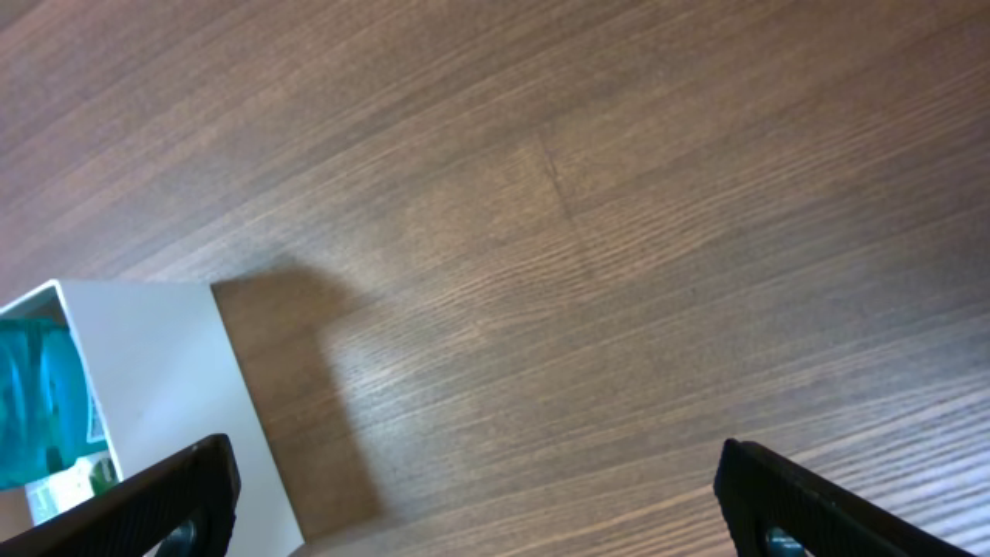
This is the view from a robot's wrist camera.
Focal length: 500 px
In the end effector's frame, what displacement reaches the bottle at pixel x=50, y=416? 20.4 centimetres to the left, 8.3 centimetres down, 10.9 centimetres forward
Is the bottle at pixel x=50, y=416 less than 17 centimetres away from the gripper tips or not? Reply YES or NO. NO
